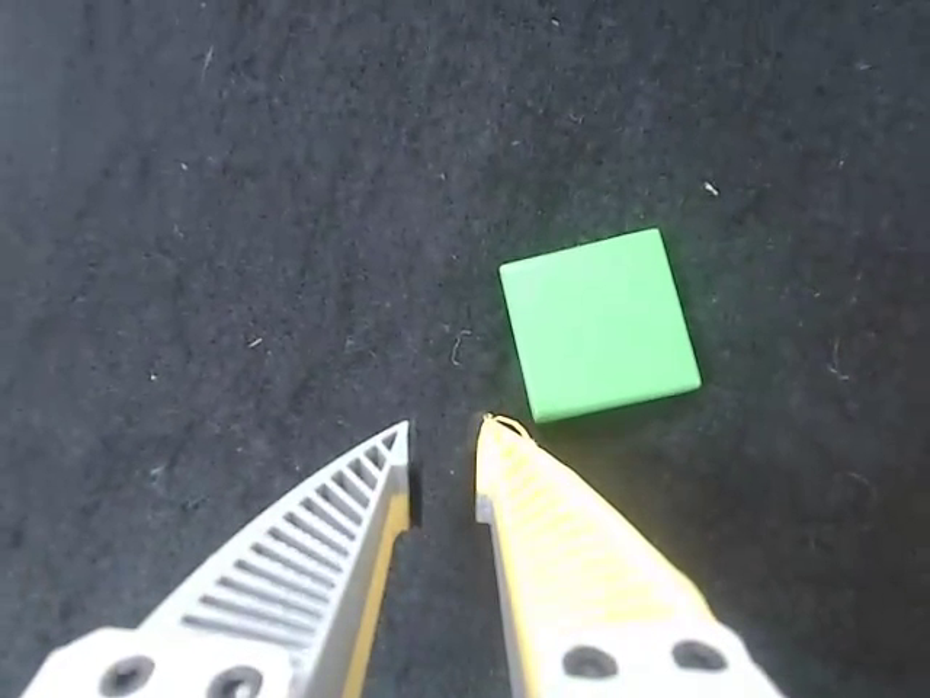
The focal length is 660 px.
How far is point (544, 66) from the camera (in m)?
0.161
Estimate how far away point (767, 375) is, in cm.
14.0
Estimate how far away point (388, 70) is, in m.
0.167
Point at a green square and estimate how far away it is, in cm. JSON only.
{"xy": [602, 338], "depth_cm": 13.8}
